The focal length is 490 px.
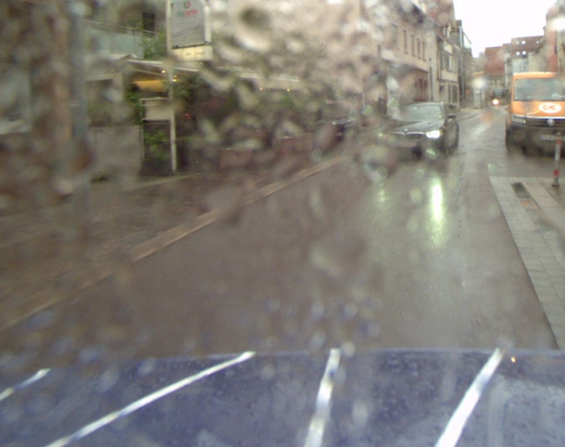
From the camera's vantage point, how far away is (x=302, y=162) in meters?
12.8

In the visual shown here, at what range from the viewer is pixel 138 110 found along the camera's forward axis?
38.3 ft

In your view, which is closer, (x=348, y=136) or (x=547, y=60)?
(x=348, y=136)

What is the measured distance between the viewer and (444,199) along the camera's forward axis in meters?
7.86

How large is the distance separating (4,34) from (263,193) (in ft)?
15.3

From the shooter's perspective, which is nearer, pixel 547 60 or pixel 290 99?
pixel 290 99

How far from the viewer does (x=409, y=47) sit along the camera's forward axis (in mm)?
28117

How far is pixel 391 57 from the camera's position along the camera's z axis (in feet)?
79.8

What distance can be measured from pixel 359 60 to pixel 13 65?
16833 mm

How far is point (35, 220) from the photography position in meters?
7.70

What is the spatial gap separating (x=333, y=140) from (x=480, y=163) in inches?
339

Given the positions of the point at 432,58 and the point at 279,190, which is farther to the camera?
the point at 432,58

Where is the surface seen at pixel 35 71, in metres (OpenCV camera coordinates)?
(-3.57, -2.23, 7.21)

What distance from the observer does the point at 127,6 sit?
2219cm

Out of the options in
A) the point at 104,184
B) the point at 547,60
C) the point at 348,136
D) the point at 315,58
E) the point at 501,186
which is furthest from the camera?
the point at 547,60

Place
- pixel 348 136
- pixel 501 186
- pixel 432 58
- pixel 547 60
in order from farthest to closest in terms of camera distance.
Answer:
pixel 547 60
pixel 432 58
pixel 348 136
pixel 501 186

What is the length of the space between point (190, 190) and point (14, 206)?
3075mm

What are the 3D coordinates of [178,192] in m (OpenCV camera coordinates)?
(-1.90, -0.65, 9.63)

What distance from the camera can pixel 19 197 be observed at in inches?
291

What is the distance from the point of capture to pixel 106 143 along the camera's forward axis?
39.2ft

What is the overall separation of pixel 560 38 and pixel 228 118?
43.0 m

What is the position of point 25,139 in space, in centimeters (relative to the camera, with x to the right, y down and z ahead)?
(-352, -123, 714)

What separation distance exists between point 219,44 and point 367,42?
23.6 feet
